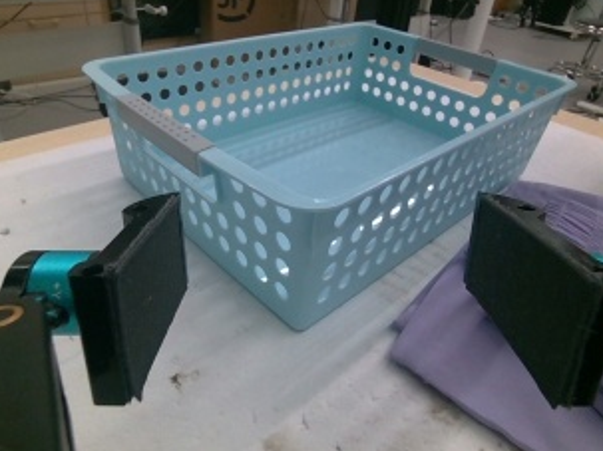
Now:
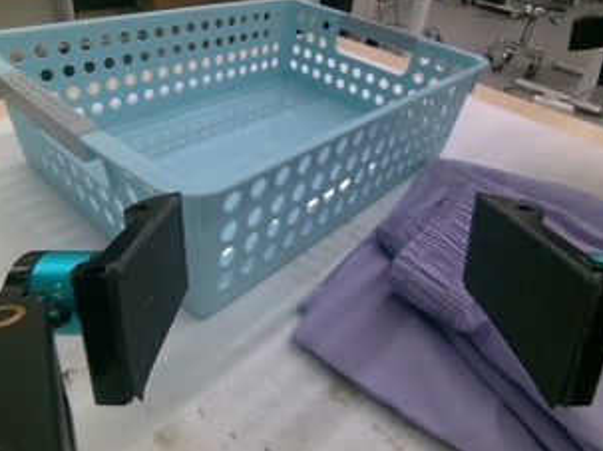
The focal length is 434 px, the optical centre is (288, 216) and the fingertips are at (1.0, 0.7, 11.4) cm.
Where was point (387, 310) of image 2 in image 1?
[483, 332]
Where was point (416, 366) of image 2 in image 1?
[521, 391]
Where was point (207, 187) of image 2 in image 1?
[325, 202]
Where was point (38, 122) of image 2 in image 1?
[153, 140]
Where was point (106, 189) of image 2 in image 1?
[210, 203]
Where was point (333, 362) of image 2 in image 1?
[433, 382]
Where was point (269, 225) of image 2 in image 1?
[368, 242]
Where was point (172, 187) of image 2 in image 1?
[292, 202]
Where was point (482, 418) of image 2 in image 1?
[600, 448]
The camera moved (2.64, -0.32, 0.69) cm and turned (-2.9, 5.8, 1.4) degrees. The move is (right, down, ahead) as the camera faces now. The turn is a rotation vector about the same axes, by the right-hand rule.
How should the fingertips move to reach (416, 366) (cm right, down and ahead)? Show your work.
Match in image 1: (521, 391)
Lens distortion: small
Corrected for the turn = (521, 391) rotated by (2.9, -5.8, -1.4) degrees = (467, 354)
Parallax in x = 467 - 416 = 51 px
Pixels from centre = 467 - 288 = 179 px
Depth = (focal length * move right - pixels from centre * move ahead) / parallax = (434 * 2.64 - 179 * 0.69) / 51 = (1145.76 - 123.51) / 51 = 1022.25 / 51 = 20.0 cm
Right of the camera = (x - centre x) * depth / focal length = (416 - 288) * 20.0 / 434 = 5.9 cm
Down from the camera = (y - centre y) * depth / focal length = (366 - 216) * 20.0 / 434 = 6.9 cm
From the fingertips = (right, down, depth) - fingertips = (5.9, 6.9, 20.0) - (1.0, 0.7, 11.4) = (4.9, 6.2, 8.6) cm
Between the fingers? no
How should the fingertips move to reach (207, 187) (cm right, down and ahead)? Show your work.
Match in image 1: (325, 202)
Lens distortion: small
Corrected for the turn = (325, 202) rotated by (2.9, -5.8, -1.4) degrees = (280, 180)
Parallax in x = 280 - 207 = 73 px
Pixels from centre = 280 - 288 = -8 px
Depth = (focal length * move right - pixels from centre * move ahead) / parallax = (434 * 2.64 - (-8) * 0.69) / 73 = (1145.76 - (-5.52)) / 73 = 1151.28 / 73 = 15.8 cm
Right of the camera = (x - centre x) * depth / focal length = (207 - 288) * 15.8 / 434 = -2.9 cm
Down from the camera = (y - centre y) * depth / focal length = (187 - 216) * 15.8 / 434 = -1.1 cm
From the fingertips = (right, down, depth) - fingertips = (-2.9, -1.1, 15.8) - (1.0, 0.7, 11.4) = (-3.9, -1.8, 4.4) cm
Between the fingers? no
